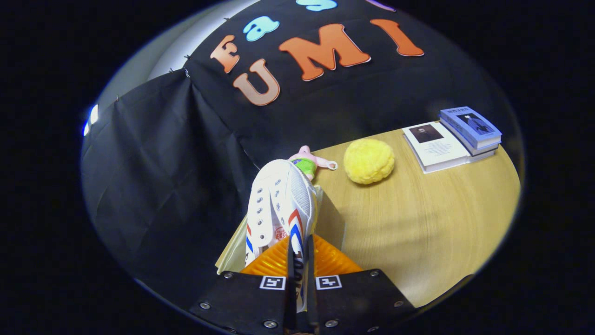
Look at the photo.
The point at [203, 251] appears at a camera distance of 75.9 cm.
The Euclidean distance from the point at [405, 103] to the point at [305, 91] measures 52.2 cm.
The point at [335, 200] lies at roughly 47.5 cm from the camera.
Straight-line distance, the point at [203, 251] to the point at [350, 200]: 102.7 cm.
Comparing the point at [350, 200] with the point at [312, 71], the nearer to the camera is the point at [350, 200].
